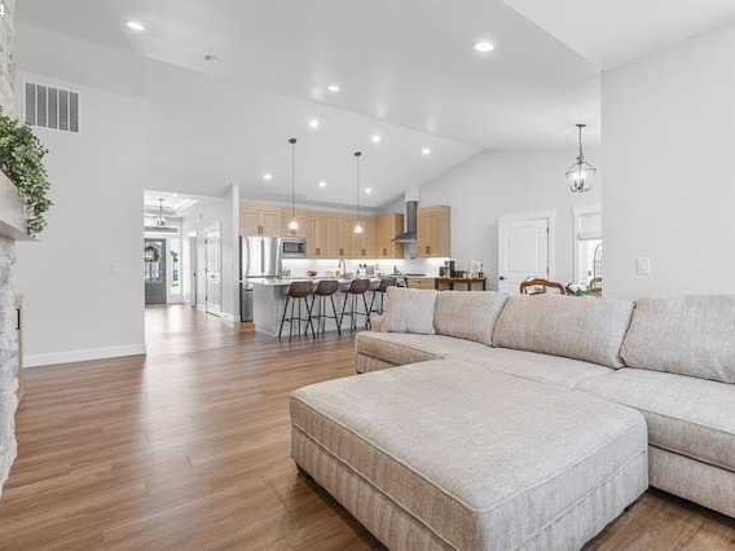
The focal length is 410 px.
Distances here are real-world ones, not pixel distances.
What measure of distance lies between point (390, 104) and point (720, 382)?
390 cm

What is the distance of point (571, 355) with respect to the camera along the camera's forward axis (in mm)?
2761

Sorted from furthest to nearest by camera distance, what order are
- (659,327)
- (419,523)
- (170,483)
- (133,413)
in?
(133,413)
(659,327)
(170,483)
(419,523)

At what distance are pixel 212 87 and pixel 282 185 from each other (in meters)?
3.47

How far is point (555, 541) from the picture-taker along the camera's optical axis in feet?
4.66

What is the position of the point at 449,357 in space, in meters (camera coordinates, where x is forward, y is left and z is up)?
(2.95, -0.59, -0.59)

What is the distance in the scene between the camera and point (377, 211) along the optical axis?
10555 mm

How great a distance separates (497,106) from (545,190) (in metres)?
2.61

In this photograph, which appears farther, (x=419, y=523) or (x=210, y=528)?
(x=210, y=528)

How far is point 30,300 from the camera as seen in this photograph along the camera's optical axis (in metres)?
4.28

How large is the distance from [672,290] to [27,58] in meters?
6.13

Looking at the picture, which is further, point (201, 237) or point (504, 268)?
point (201, 237)

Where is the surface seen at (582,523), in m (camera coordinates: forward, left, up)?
(1.53, -0.80, -0.92)

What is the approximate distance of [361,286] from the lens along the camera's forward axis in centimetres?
665

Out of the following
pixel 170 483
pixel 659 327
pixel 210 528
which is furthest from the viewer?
pixel 659 327

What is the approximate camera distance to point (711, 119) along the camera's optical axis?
2.91 metres

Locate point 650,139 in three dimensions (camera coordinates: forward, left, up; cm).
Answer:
(323, -221, 107)

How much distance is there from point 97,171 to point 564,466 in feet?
17.4

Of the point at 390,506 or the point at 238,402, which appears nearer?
the point at 390,506

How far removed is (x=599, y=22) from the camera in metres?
2.89

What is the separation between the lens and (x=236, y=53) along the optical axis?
11.9ft

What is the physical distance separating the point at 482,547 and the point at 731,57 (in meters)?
3.50

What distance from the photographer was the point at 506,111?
4.84 meters
